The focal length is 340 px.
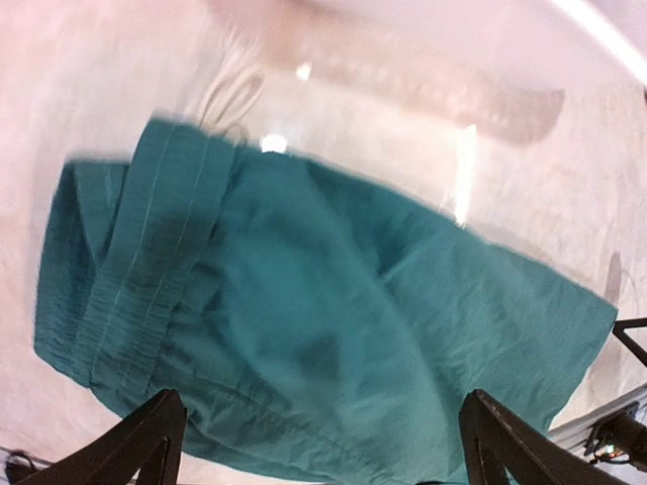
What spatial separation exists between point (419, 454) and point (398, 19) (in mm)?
349

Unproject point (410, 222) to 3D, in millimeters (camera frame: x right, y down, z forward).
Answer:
(57, -9, 214)

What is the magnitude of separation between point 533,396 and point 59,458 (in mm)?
456

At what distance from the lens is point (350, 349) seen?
0.641ft

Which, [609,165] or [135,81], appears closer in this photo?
[135,81]

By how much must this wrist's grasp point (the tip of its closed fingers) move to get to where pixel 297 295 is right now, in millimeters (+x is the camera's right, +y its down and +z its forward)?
(-13, -21, 93)

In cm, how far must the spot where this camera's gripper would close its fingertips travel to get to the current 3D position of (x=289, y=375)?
10.3

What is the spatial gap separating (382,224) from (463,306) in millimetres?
88

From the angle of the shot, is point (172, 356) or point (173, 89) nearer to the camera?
point (172, 356)

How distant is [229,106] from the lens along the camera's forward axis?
0.702 feet

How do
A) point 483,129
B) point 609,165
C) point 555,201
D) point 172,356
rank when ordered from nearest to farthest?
point 172,356, point 483,129, point 555,201, point 609,165

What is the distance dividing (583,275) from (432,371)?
250 mm

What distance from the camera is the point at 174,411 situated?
8.8 centimetres

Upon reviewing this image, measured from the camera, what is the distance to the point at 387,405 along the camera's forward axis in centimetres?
20.6

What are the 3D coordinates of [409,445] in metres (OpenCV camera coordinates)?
(0.067, 0.158, 0.223)

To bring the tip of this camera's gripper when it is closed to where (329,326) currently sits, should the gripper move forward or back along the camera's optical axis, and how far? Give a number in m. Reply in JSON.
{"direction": "forward", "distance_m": 0.099}

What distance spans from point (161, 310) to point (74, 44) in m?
0.202

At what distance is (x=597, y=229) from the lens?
0.324 meters

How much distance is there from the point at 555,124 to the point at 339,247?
0.930 feet

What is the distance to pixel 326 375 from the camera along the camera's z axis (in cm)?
19.5

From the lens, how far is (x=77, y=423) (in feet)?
0.668

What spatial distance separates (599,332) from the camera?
0.963 ft

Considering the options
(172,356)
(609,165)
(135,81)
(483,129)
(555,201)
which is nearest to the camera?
(172,356)

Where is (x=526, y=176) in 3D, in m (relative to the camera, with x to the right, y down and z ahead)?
(0.194, -0.057, 0.283)

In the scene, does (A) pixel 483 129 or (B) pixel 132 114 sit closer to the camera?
(B) pixel 132 114

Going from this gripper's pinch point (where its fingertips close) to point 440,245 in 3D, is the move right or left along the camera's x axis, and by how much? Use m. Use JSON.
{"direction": "right", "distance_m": 0.078}

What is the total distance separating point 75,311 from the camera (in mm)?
168
